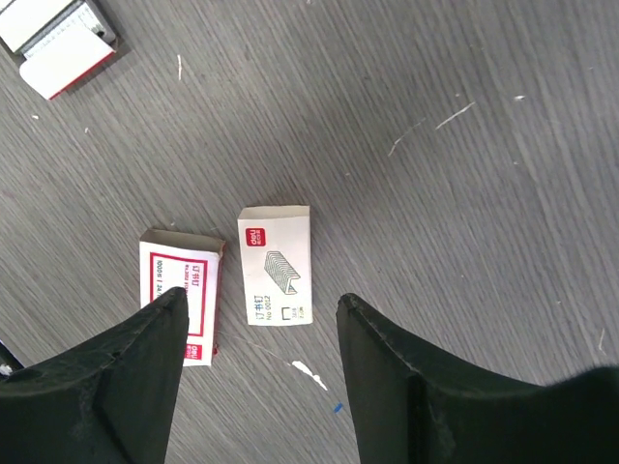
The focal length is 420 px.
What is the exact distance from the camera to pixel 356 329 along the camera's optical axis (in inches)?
4.42

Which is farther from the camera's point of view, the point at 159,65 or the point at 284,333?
the point at 284,333

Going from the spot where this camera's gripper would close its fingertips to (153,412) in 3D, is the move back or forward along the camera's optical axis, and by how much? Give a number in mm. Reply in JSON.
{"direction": "back", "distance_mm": 48}

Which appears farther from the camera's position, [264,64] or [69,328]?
[69,328]

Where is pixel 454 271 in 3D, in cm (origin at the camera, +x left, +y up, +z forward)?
(-6.8, -1.9, 20.5)

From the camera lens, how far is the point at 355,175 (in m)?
0.186

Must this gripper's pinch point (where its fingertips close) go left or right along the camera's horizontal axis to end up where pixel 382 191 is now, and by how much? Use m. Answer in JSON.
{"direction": "right", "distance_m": 0.050}

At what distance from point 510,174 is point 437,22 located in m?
0.070

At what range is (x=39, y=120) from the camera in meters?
0.174

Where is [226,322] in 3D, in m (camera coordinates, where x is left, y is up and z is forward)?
(0.044, -0.048, 0.217)

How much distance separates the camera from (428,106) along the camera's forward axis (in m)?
0.175

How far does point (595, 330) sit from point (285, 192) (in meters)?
0.168

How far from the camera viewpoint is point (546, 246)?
7.91 inches

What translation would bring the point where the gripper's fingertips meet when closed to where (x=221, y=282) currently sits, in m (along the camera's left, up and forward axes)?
(0.026, -0.006, 0.059)

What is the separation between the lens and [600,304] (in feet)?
0.700

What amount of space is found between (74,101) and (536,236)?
0.699ft

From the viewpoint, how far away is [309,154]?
0.598ft

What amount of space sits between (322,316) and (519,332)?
0.099m

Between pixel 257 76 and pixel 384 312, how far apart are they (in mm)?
127

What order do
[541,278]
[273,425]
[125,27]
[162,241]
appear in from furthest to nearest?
1. [273,425]
2. [541,278]
3. [162,241]
4. [125,27]

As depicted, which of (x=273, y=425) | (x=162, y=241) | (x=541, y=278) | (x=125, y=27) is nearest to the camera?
(x=125, y=27)

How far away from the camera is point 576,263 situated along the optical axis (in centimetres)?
20.4

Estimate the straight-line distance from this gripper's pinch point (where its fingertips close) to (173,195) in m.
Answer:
0.071

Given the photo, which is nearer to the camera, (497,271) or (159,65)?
(159,65)

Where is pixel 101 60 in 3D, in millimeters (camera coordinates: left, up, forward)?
(80, 66, 154)

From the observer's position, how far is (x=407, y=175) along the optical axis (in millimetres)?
187

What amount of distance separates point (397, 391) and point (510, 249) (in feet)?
0.475
